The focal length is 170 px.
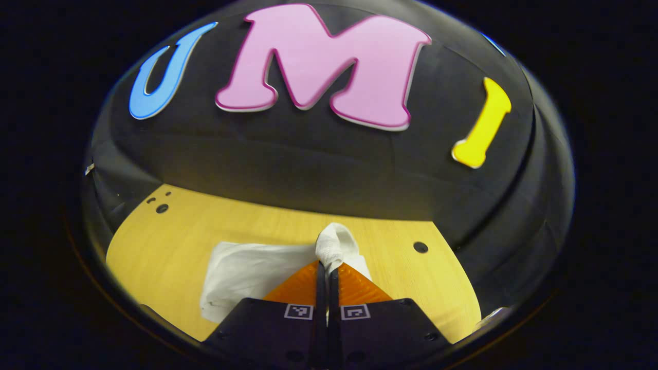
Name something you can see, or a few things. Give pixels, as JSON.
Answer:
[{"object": "cloth", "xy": [247, 277]}, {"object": "white trousers", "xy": [336, 244]}]

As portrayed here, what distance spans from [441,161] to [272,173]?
392mm

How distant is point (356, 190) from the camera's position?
390 mm

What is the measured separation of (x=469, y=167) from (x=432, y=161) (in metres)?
0.15

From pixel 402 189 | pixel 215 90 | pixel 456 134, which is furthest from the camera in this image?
pixel 402 189

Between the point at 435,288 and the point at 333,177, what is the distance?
17.30 inches

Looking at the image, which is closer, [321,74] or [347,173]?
[321,74]

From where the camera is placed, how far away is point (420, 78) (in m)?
0.19

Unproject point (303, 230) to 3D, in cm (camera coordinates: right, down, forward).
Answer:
(-7.2, 13.1, 43.6)

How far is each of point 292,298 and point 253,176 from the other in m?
0.35

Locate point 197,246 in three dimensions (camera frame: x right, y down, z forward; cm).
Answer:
(-33.8, 16.7, 29.6)

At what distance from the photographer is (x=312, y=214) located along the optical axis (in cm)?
49.7

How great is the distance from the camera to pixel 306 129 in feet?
0.92

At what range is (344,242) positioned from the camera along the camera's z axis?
188 mm

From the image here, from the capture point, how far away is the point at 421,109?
0.23 m

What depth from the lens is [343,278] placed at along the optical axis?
102mm

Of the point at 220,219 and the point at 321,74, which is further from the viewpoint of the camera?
the point at 220,219

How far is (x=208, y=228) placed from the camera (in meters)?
0.36
